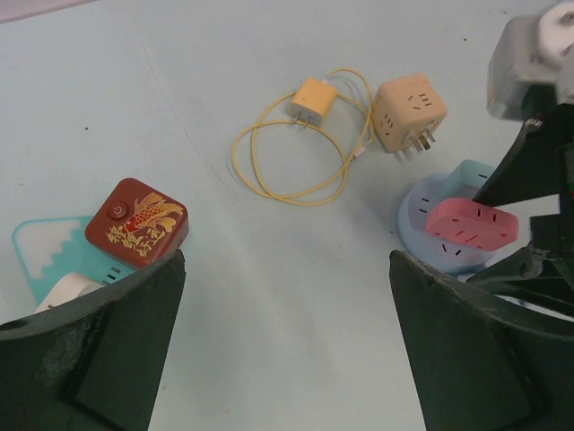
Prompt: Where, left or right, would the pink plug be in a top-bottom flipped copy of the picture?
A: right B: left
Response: A: right

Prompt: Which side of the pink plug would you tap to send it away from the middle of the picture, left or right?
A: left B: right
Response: A: left

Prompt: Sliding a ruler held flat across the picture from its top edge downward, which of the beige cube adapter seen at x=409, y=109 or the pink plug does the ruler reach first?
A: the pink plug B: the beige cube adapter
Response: B: the beige cube adapter

